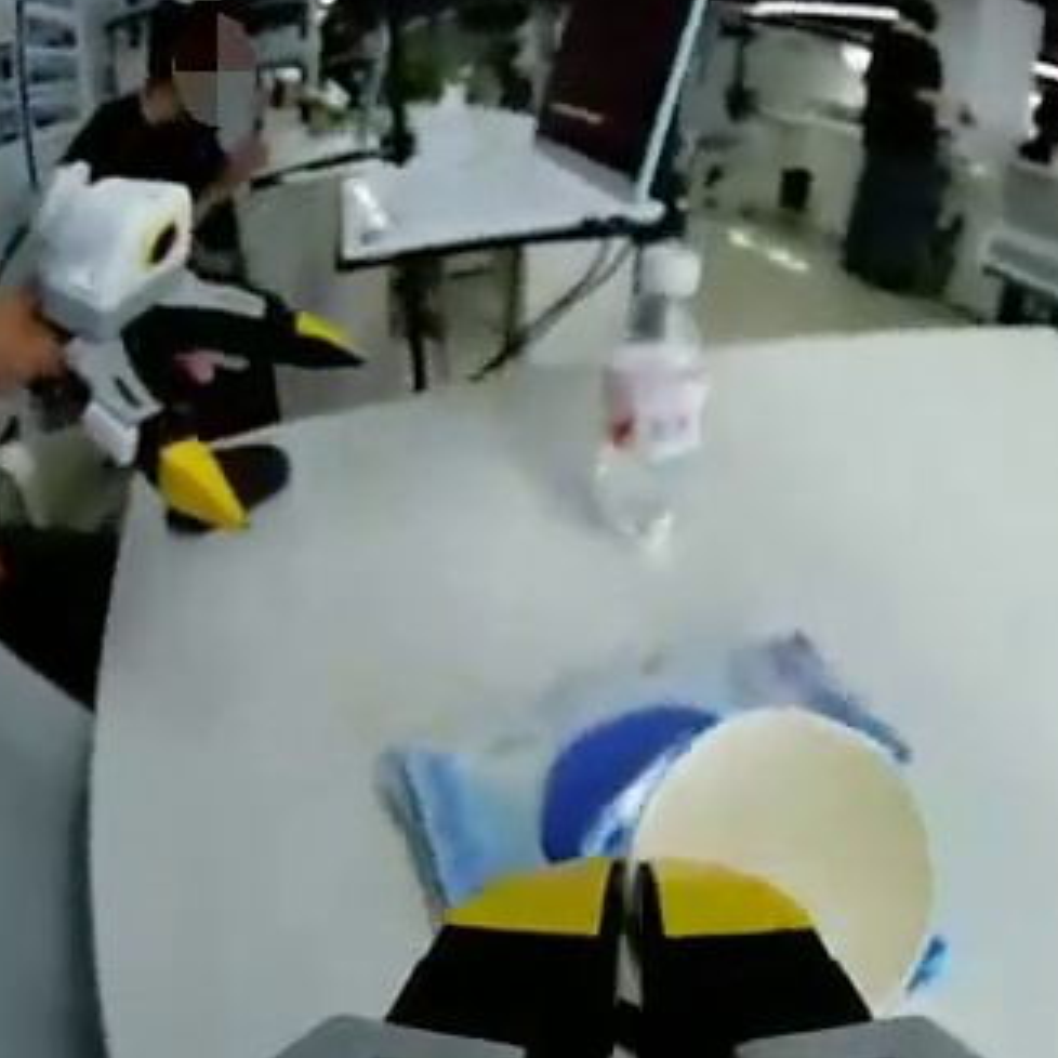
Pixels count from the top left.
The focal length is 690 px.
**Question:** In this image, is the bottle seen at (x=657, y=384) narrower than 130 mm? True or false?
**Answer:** True

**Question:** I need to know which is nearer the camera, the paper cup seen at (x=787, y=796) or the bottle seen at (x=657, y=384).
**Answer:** The paper cup

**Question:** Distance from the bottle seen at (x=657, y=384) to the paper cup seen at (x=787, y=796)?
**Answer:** Around 269 mm

